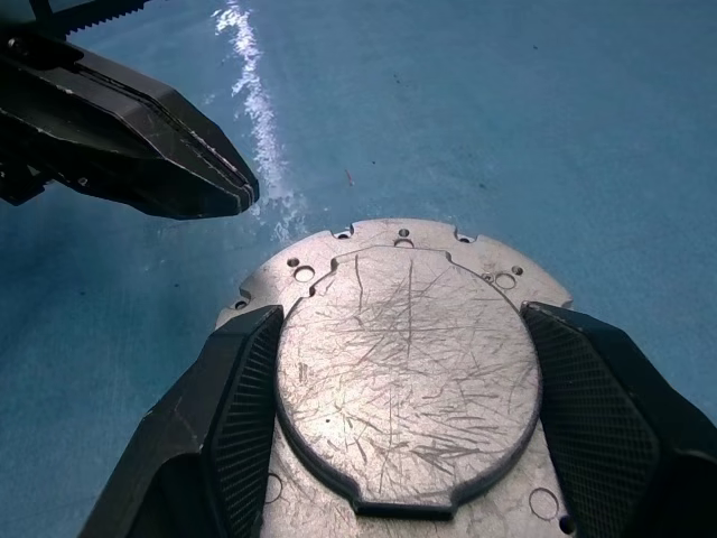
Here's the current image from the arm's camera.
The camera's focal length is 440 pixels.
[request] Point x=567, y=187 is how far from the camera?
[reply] Approximately 18.3 cm
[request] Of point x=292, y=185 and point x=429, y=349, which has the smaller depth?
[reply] Point x=429, y=349
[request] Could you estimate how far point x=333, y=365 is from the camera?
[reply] Approximately 9.3 cm
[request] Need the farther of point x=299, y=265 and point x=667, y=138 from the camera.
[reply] Point x=667, y=138
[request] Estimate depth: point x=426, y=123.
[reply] Approximately 21.6 cm
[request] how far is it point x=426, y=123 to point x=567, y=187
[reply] Approximately 7.2 cm
